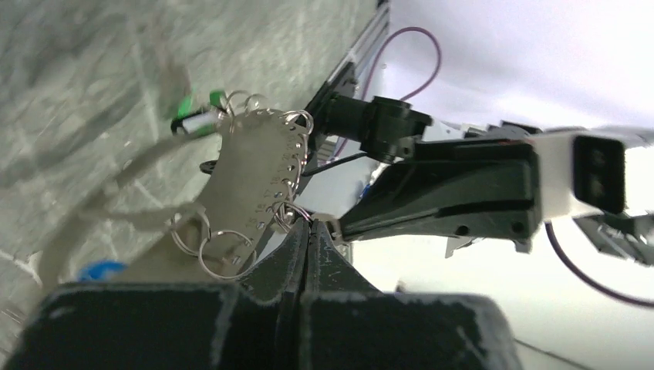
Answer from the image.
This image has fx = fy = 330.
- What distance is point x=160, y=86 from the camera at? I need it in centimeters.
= 24.1
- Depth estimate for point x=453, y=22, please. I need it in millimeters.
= 621
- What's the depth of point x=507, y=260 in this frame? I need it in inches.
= 63.0
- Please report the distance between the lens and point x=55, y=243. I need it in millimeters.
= 206
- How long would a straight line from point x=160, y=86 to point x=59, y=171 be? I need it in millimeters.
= 87
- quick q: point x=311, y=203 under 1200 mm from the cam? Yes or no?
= yes
